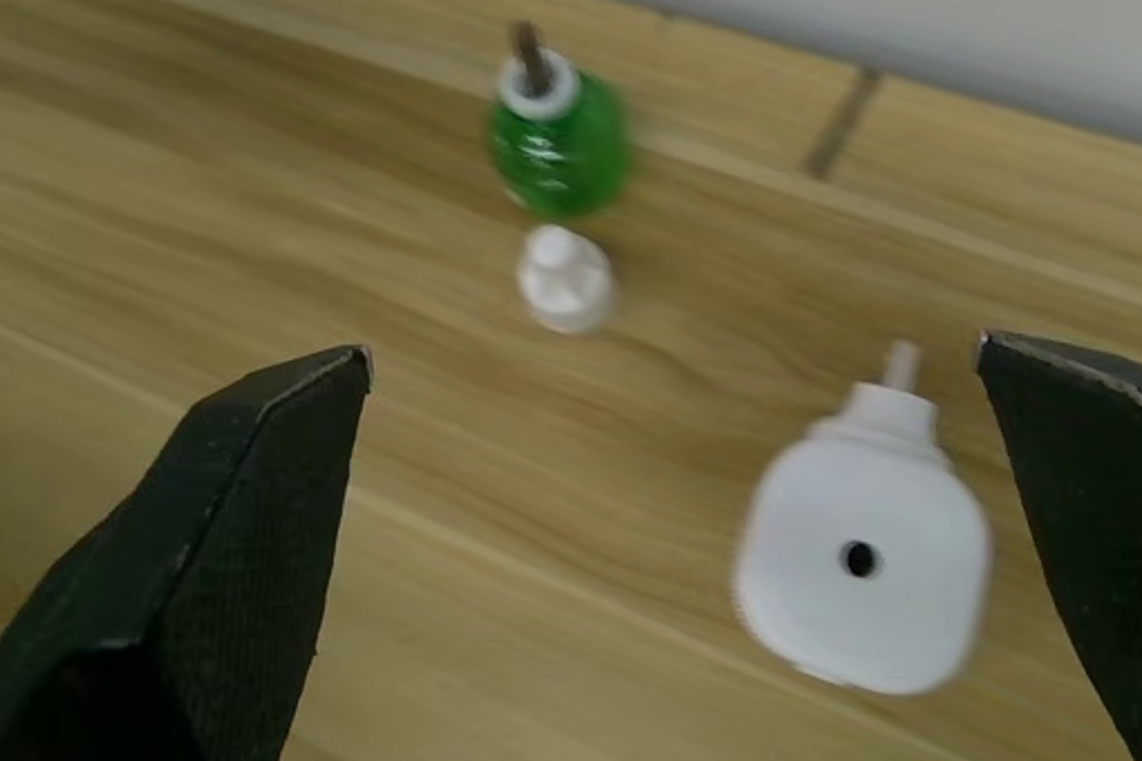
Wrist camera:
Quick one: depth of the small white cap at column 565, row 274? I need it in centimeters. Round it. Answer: Around 26cm.
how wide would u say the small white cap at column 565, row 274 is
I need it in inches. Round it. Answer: roughly 1in
